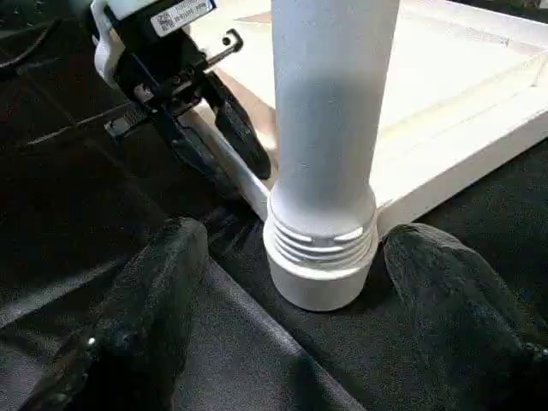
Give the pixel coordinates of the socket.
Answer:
[321, 257]

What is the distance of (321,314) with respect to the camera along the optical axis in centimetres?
18.9
